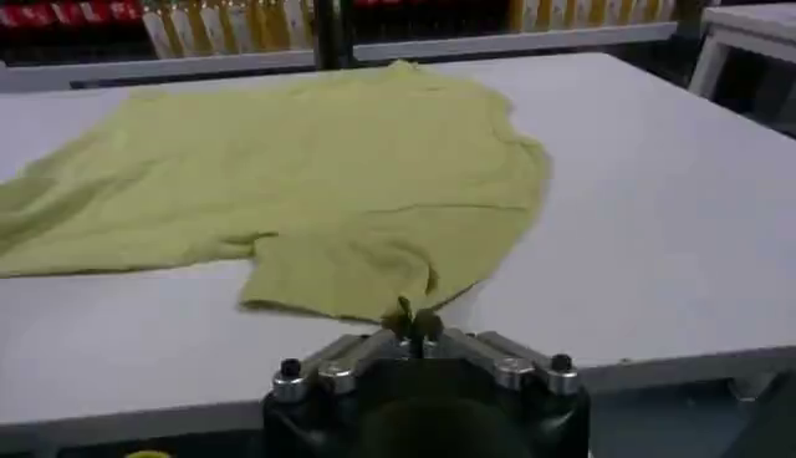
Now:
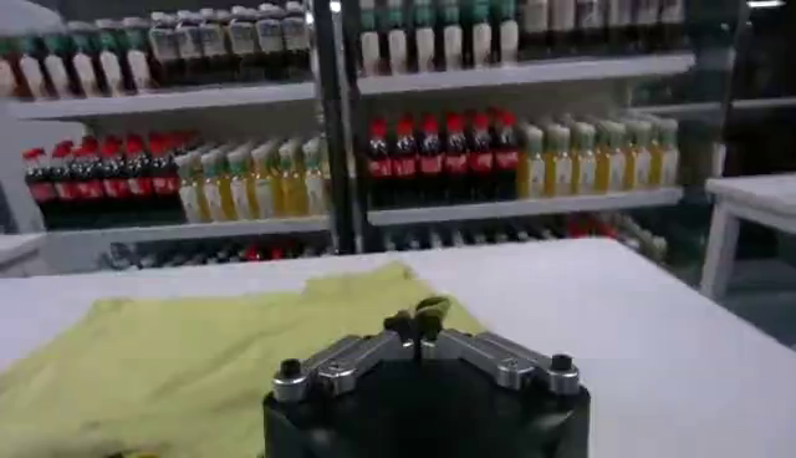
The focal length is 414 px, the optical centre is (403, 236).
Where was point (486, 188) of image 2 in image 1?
[478, 19]
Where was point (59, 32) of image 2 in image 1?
out of view
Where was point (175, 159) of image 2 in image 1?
out of view
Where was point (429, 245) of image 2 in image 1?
hidden
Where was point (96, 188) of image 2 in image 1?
[44, 13]
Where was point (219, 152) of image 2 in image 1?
out of view
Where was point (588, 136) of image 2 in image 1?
out of view
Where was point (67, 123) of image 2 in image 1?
out of view
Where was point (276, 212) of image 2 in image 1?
[254, 45]
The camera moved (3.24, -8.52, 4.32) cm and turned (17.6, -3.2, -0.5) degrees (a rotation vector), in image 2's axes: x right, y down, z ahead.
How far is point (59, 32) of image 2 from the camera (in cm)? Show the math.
Same point in image 1: out of view, so can't triangulate
Depth by eye ≈ 108.0 cm
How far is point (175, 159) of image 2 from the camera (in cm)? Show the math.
Same point in image 1: out of view, so can't triangulate
Depth by eye ≈ 114.9 cm
